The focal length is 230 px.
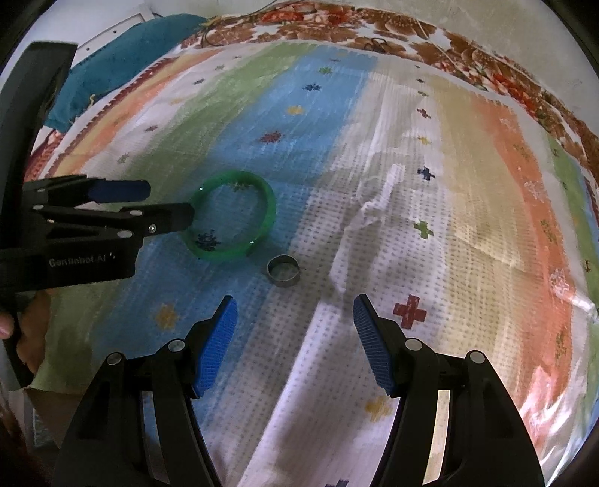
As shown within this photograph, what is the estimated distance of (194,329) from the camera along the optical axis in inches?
3.31

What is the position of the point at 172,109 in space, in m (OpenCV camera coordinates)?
(-0.180, -0.191, 0.248)

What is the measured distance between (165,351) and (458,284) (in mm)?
164

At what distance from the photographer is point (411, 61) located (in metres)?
0.32

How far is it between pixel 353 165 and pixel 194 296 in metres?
0.15

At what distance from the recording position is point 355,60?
0.29 metres

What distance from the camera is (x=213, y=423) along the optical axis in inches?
3.84

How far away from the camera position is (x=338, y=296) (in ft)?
0.42

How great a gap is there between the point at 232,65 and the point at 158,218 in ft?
1.18

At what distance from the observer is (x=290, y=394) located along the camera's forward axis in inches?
4.14

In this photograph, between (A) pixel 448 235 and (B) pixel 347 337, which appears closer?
(B) pixel 347 337

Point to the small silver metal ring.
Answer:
(284, 270)

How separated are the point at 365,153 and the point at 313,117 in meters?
0.07

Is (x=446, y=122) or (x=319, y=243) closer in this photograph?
(x=319, y=243)

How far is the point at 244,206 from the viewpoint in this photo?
0.16 metres

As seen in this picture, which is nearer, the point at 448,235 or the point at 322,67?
the point at 448,235

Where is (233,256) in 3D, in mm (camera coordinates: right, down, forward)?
(-43, 8, 146)

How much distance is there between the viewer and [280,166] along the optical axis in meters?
0.18
